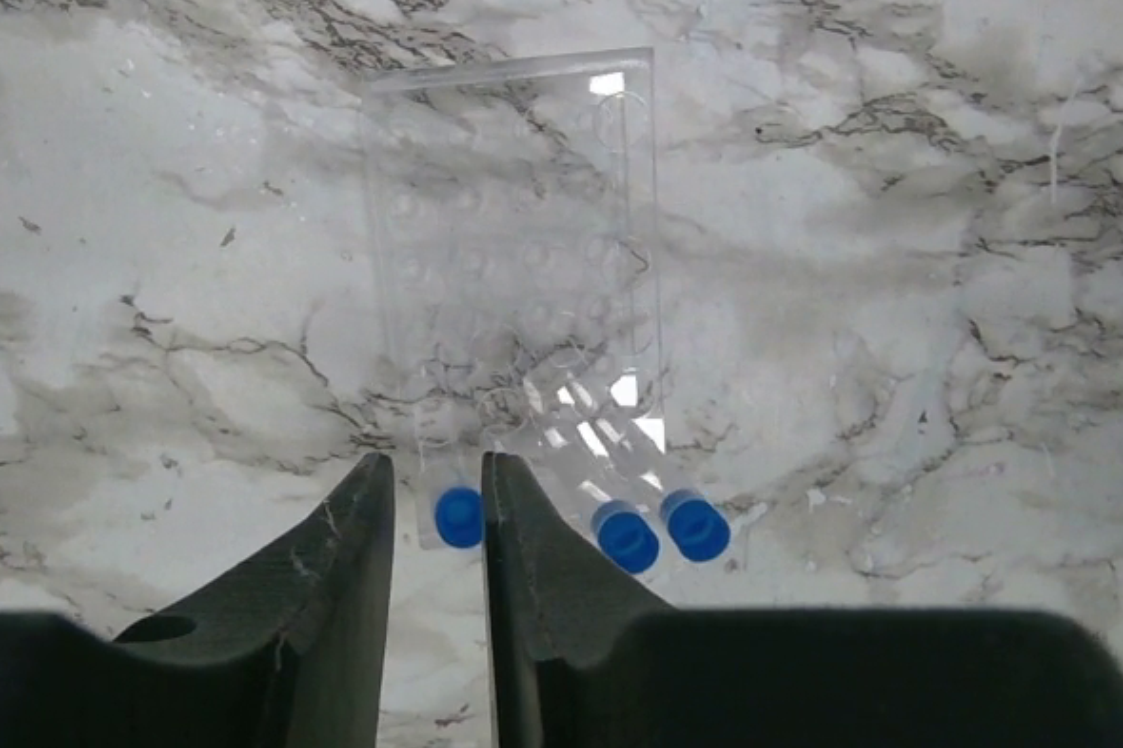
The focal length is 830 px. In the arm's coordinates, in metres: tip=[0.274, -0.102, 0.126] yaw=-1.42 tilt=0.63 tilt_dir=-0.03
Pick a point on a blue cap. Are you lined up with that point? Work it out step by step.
Blue cap: pixel (455, 514)
Going straight down, the gripper lands at: (411, 337)
Error right in the image ≈ 0.006 m
Error up in the image ≈ -0.023 m
Image right, in the arm's axes = (cos(yaw), sin(yaw)) = (cos(-1.42), sin(-1.42)) = (0.150, -0.989)
Image up, in the arm's axes = (-sin(yaw), cos(yaw)) = (0.989, 0.150)
Move = error right · image right + error up · image up = 0.006 · (0.150, -0.989) + (-0.023) · (0.989, 0.150) = (-0.022, -0.009) m
Target = tip + move = (0.274, -0.102) + (-0.022, -0.009) = (0.252, -0.111) m
Distance to move = √((-0.022)² + (-0.009)²) = 0.024 m
Lined up (within 0.02 m)? 0.024 ≥ 0.02, so no
